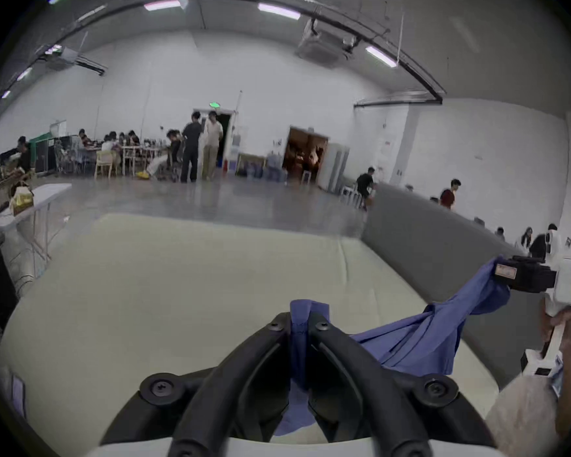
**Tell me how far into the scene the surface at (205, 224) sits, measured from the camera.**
44.5 in or so.

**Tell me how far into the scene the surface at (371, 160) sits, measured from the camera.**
291.8 in or so.

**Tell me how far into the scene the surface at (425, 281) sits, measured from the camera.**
32.4 in or so.

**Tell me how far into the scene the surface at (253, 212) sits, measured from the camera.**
122.9 in or so.

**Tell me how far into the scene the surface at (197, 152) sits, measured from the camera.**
144.4 in or so.

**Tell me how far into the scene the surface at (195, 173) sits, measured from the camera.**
153.3 in or so.

